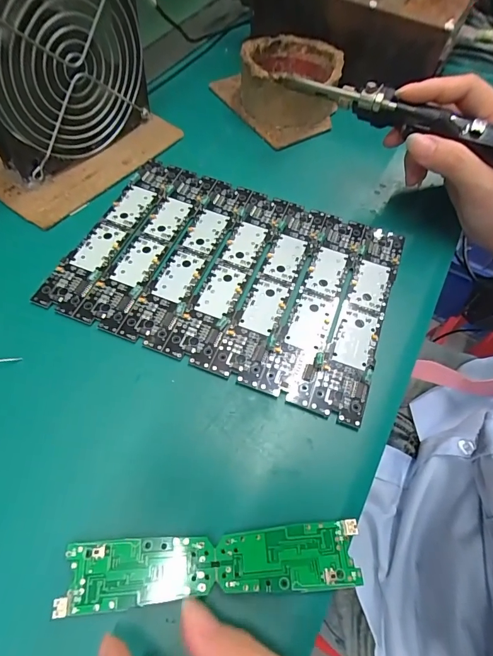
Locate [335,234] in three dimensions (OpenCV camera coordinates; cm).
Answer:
(6.2, -6.6, 27.2)

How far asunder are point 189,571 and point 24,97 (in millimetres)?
278

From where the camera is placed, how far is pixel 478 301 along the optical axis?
11.81 inches

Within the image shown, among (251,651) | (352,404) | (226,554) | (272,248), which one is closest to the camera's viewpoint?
(251,651)

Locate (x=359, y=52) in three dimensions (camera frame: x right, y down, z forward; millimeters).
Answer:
(96, -233, 327)

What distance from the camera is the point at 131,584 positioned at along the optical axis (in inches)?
6.41

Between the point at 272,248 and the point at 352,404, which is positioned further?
the point at 272,248

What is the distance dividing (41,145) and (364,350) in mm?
251

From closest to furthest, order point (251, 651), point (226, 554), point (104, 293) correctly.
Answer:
point (251, 651), point (226, 554), point (104, 293)

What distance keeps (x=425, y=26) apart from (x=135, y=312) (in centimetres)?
32.4

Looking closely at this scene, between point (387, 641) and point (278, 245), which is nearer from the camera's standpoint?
point (278, 245)

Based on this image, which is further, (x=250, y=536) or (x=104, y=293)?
(x=104, y=293)

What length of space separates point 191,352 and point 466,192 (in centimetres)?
19.7

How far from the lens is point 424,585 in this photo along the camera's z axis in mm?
274

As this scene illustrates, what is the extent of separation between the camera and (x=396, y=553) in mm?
307

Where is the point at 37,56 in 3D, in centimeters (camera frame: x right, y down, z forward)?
(-12.3, -16.0, 22.8)

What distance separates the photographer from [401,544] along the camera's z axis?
306mm

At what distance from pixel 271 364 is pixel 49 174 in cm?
21.5

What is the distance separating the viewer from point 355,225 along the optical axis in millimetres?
279

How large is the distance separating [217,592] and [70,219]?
0.239 m

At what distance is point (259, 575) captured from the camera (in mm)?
168

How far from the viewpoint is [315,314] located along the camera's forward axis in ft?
0.781

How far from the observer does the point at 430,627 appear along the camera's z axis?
0.264 m
